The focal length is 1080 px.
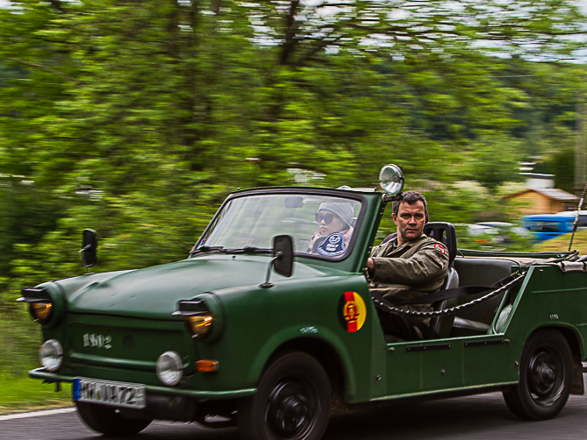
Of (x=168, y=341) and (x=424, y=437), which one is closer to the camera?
(x=168, y=341)

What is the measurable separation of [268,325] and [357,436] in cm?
163

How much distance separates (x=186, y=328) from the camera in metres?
6.09

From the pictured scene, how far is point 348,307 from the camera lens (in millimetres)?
6755

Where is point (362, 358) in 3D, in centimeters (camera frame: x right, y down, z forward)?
(44, 88, 682)

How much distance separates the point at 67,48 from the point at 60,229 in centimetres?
263

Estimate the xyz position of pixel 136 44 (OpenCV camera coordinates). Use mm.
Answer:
(-2048, -2295, 14112)

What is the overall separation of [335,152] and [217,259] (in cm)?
737

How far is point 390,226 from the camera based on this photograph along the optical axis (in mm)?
14150

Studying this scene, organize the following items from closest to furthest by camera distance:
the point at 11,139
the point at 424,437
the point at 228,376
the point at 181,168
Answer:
the point at 228,376 < the point at 424,437 < the point at 181,168 < the point at 11,139

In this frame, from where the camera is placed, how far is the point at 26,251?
46.9 feet

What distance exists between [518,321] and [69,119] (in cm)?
800

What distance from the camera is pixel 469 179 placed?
15.1 m

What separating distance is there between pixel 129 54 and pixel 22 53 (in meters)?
3.73

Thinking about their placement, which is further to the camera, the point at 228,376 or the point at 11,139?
the point at 11,139

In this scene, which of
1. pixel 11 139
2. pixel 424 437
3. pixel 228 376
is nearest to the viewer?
pixel 228 376

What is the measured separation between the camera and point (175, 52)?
1439 centimetres

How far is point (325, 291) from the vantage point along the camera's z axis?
6638 millimetres

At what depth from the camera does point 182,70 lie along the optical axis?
47.1 feet

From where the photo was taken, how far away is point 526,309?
8.06 m

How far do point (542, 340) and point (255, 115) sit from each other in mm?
7101

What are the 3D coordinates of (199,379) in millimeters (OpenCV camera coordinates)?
(-529, 899, 6077)

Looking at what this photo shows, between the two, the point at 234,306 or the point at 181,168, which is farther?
the point at 181,168
